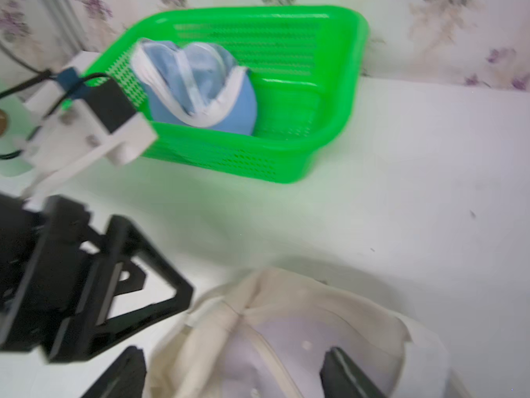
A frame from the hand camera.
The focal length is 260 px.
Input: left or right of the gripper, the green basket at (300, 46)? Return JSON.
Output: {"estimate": "right"}
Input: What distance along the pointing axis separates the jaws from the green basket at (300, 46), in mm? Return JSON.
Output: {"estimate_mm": 401}
